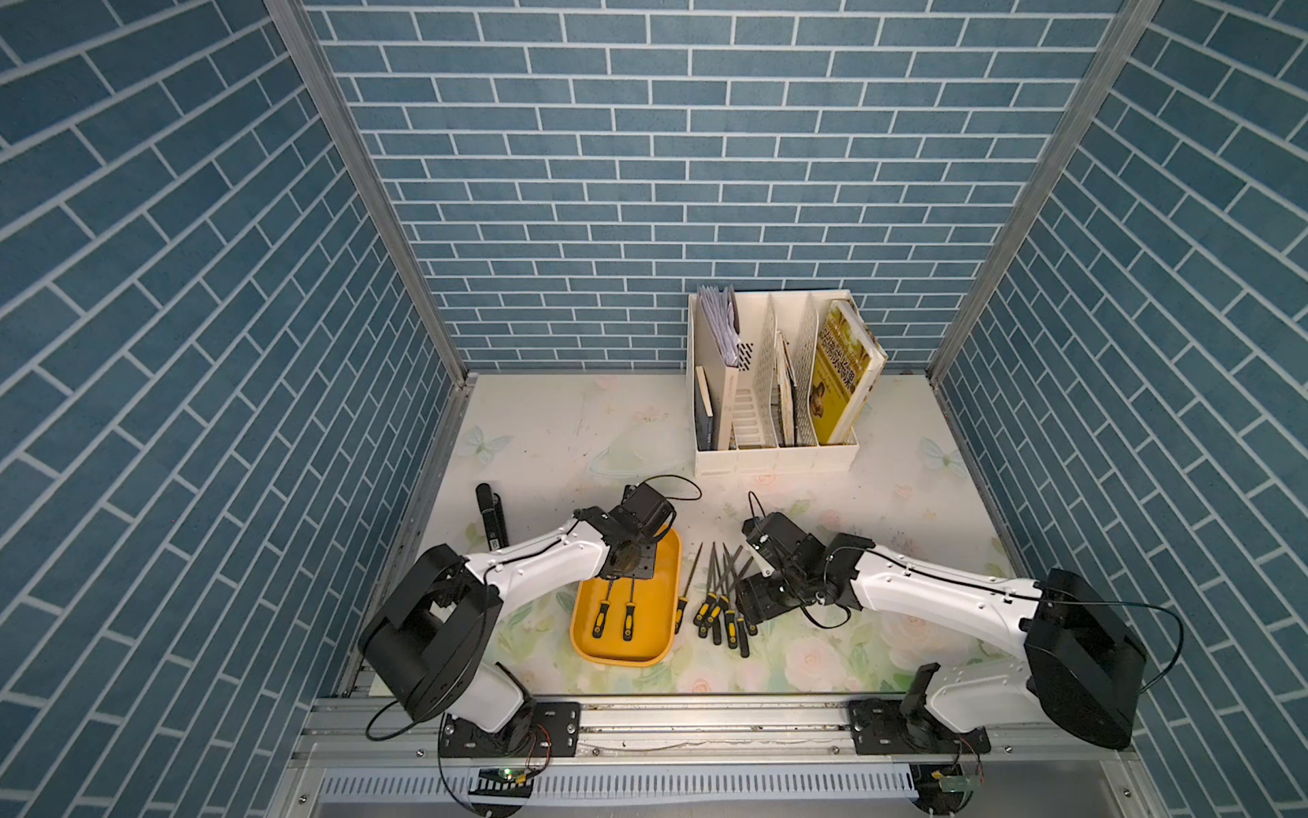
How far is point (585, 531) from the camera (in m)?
0.61
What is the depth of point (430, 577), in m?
0.46
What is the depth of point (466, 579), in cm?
48.1
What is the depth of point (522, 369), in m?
1.28
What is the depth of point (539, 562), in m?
0.53
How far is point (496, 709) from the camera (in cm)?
60.5
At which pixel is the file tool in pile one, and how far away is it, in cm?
(711, 600), 86.7 cm
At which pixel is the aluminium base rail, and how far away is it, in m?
(748, 748), 0.741 m
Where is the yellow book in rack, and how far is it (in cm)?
(850, 361), 93.8 cm
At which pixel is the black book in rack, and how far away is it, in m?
(706, 426), 0.933 m
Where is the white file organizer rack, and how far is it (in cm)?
(774, 375), 93.2 cm
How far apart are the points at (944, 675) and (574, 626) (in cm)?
52.9
